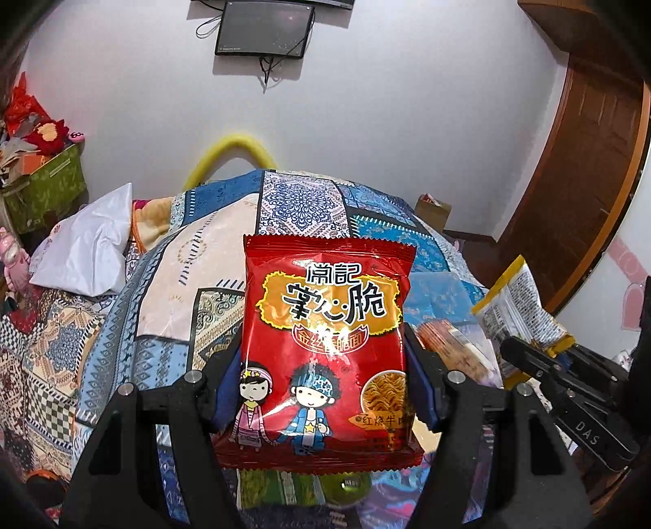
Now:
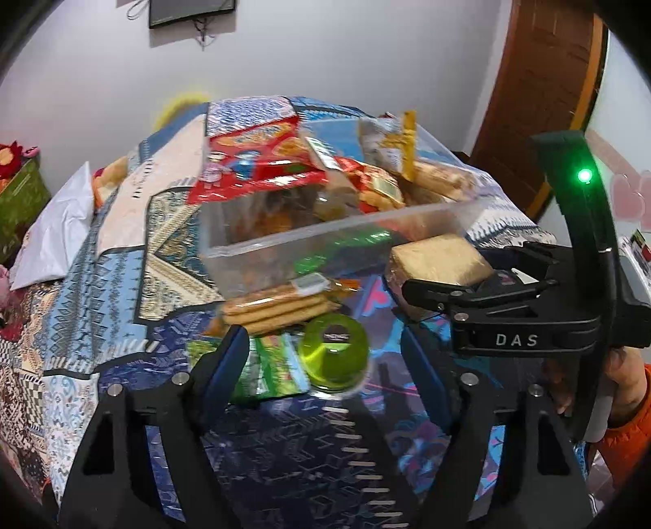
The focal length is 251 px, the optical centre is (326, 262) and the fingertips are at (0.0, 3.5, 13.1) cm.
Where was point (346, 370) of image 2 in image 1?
[351, 498]
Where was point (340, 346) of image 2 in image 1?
[352, 487]
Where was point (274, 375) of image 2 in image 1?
[303, 495]
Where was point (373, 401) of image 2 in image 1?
[363, 512]
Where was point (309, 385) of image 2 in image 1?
[324, 501]
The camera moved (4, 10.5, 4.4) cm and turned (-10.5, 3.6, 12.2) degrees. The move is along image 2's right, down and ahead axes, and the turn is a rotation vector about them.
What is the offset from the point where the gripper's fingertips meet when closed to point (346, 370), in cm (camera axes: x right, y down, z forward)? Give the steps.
Match in image 1: (351, 498)
Lens distortion: too large to triangulate
Depth by eye ≈ 13.3 cm
Right of the camera ≈ 1.1 cm
Down from the camera ≈ 6.1 cm
From the fingertips = (right, down, depth) - fingertips = (1.1, 6.1, 13.3) - (0.0, 3.5, 13.1) = (1.1, 2.6, 0.2) cm
Would closing now pinch that exact spot? no
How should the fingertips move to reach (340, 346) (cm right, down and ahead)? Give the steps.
Match in image 1: (352, 487)
Lens distortion: too large to triangulate
Depth by eye ≈ 13.2 cm
Right of the camera ≈ 0.8 cm
Down from the camera ≈ 4.6 cm
From the fingertips = (right, down, depth) - fingertips = (0.8, 4.6, 13.2) - (0.0, 3.5, 13.1) = (0.8, 1.1, 0.1) cm
Would closing now pinch that exact spot? maybe
